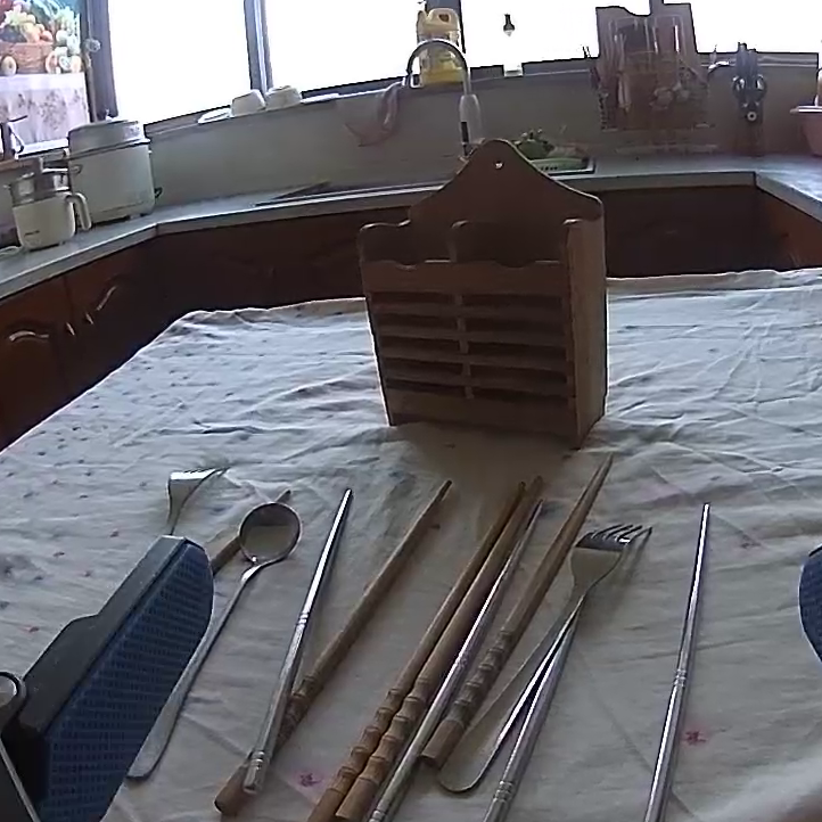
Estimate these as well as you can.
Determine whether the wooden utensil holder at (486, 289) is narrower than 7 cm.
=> No
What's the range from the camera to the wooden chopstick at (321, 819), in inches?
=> About 7.2 in
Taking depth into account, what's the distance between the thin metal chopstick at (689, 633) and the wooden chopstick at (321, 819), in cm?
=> About 15.8 cm
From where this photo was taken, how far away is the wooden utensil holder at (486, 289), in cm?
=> About 42.1 cm
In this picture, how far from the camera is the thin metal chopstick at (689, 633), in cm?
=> About 25.9 cm
